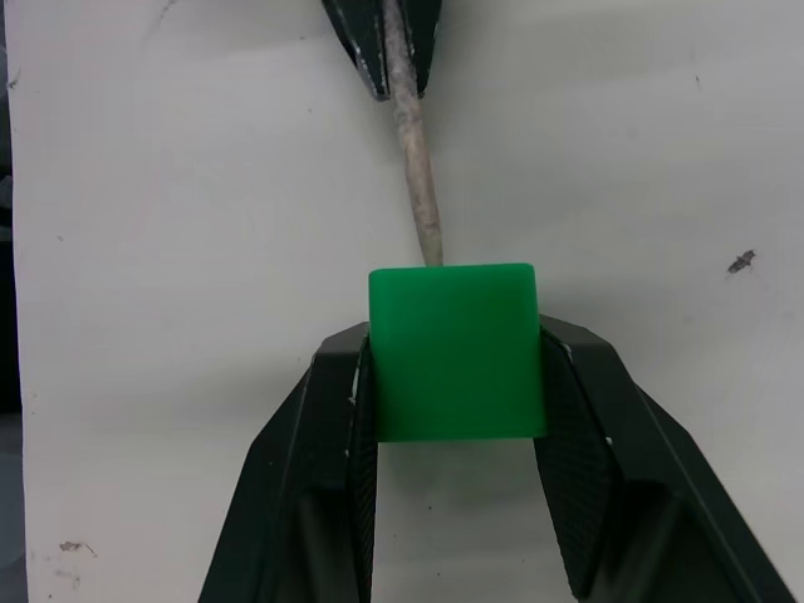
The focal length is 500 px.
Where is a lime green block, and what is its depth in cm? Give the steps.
Location: (454, 329)
Edge pixels: (452, 266), (459, 438)
Size in the image = √((459 − 452)² + (438 − 266)²) = 172 px
Physical size ≈ 2.8 cm
Depth = focal length × physical size ÷ size in the image = 500 × 2.8 ÷ 172 = 8.1 cm
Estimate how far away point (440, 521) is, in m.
0.09
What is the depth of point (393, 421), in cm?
7.9
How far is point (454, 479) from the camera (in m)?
0.09
